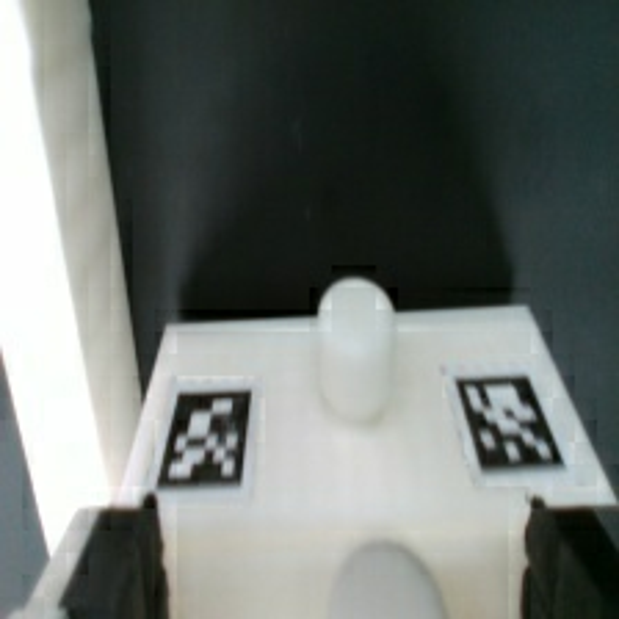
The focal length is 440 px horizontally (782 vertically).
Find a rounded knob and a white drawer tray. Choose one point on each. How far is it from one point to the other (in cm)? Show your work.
Rounded knob: at (352, 346), depth ≈ 9.6 cm
White drawer tray: at (346, 457), depth ≈ 9.4 cm
Offset in the image plane ≈ 1.3 cm
Depth offset = 9.6 - 9.4 = 0.2 cm
Straight-line distance = √(offset in the image plane² + depth offset²) = √(1.3² + 0.2²) = 1.3 cm
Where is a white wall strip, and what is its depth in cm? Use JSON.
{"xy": [56, 277], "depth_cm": 10.1}
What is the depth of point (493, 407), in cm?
10.0
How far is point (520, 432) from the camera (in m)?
0.097
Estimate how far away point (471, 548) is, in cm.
8.7
